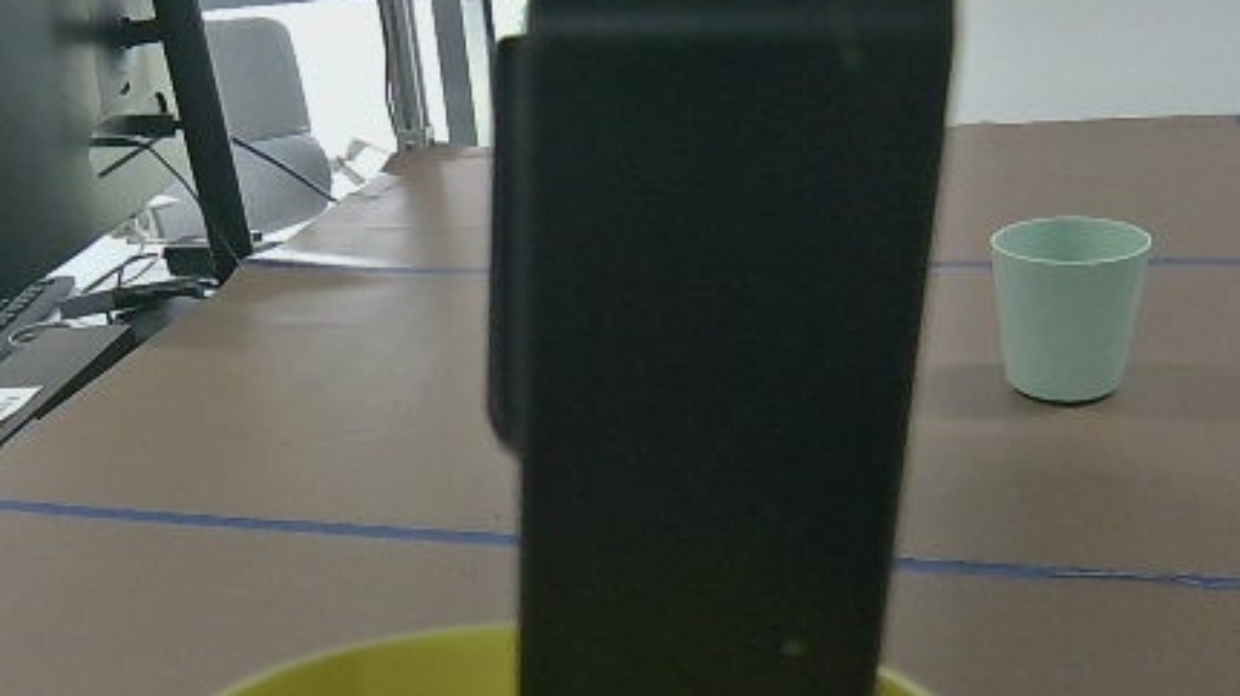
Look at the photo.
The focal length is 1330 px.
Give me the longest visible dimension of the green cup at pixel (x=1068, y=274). I'd say 10.4 cm.
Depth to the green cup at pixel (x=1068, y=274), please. It's roughly 68.5 cm from the lens.
